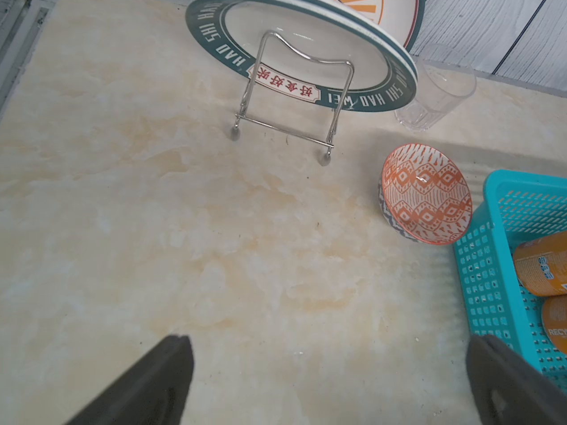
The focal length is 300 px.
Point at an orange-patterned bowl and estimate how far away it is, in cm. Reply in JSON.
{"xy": [425, 195], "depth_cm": 38.2}
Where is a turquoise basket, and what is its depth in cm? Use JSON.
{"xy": [532, 206], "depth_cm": 35.6}
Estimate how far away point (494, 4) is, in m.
0.458
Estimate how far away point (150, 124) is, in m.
0.329
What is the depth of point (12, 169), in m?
0.274
